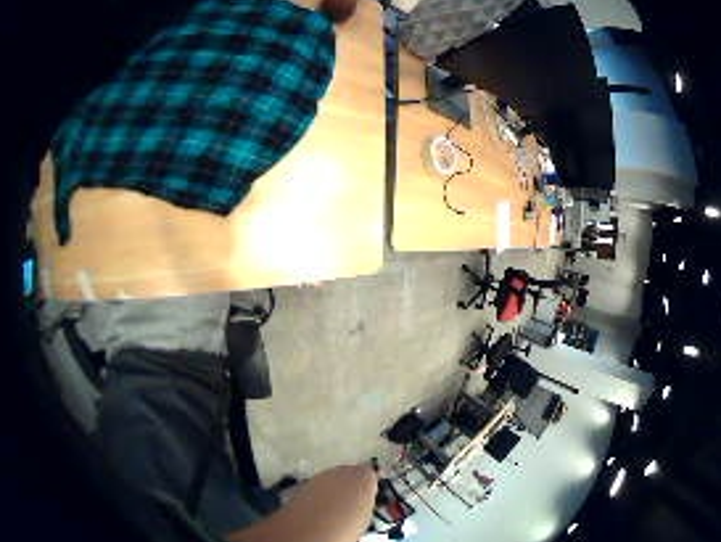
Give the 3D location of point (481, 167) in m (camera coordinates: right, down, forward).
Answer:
(0.473, -0.395, 0.658)

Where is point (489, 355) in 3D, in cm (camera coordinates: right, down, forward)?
(158.1, 105.7, 214.2)

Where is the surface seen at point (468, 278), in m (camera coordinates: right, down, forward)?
(1.238, 0.101, 2.168)

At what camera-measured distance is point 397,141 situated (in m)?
0.46

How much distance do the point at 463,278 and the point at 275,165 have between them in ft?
7.29

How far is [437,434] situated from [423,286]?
2404 millimetres

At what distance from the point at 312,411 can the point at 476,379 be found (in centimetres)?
282.2

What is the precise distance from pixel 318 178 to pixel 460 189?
50.4 cm

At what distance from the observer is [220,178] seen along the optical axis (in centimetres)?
26.5

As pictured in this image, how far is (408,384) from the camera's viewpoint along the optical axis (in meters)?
1.93

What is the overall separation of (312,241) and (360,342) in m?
1.30

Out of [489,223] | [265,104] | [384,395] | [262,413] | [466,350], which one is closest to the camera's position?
[265,104]

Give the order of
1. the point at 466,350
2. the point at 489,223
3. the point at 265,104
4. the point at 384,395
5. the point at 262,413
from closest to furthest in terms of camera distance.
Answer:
the point at 265,104 → the point at 489,223 → the point at 262,413 → the point at 384,395 → the point at 466,350

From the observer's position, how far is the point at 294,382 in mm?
1296

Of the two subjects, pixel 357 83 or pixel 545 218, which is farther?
pixel 545 218

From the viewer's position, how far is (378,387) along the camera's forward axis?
5.644 feet

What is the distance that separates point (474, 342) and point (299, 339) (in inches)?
94.56

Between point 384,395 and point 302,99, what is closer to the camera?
point 302,99

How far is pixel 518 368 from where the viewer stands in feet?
6.93

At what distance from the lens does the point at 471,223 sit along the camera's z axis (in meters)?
0.68

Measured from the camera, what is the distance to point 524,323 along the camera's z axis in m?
3.50

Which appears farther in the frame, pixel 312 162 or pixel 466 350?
pixel 466 350

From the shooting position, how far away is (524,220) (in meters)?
0.96
